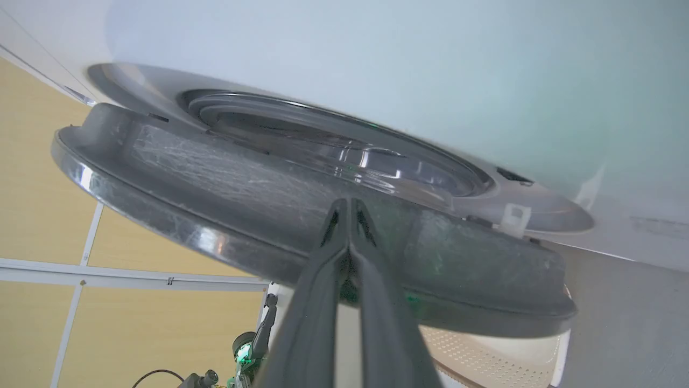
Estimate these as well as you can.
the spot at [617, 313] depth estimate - 41.8 cm
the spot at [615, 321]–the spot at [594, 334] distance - 4.0 cm
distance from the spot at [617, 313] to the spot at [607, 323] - 2.4 cm
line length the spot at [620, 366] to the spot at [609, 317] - 7.7 cm
